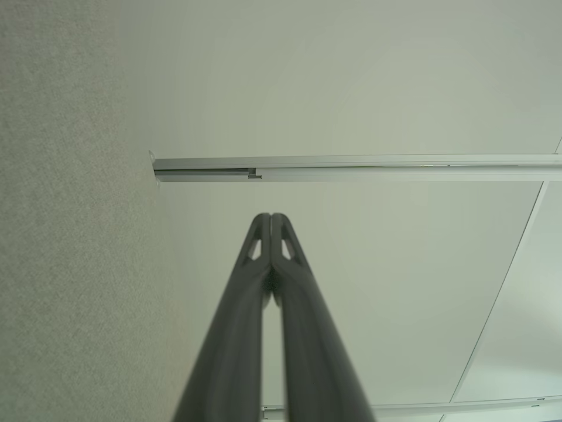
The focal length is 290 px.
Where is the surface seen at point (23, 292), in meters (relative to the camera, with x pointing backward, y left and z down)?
(-0.174, 0.161, 0.051)

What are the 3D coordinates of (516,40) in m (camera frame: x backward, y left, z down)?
(-0.599, -0.518, -0.374)

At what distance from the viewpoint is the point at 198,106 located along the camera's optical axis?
650 mm

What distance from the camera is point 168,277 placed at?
1.464 feet

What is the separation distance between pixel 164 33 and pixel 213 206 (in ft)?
1.360

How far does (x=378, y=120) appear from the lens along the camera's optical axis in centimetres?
67.6

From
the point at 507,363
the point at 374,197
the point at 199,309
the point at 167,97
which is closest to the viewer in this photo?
the point at 167,97

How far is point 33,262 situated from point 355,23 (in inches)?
26.00

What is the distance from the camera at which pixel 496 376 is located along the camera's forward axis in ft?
3.723

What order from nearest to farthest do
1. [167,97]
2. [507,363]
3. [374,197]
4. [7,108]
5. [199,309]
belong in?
[7,108] → [167,97] → [374,197] → [199,309] → [507,363]

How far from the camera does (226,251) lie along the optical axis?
2.782 ft

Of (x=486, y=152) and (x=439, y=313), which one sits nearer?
(x=486, y=152)

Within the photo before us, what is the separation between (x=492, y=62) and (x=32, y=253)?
854mm

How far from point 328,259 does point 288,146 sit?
366 mm

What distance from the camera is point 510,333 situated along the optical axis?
1.016 metres

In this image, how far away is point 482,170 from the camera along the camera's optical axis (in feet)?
2.358

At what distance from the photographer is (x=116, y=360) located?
0.280 m

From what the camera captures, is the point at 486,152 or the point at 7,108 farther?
the point at 486,152

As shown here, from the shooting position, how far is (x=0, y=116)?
6.24 inches

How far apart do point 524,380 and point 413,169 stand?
1.118m

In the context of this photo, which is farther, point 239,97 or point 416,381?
point 416,381

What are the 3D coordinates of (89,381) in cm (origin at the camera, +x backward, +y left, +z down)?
(-23.8, 16.0, 14.3)

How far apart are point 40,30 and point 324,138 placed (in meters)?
0.579
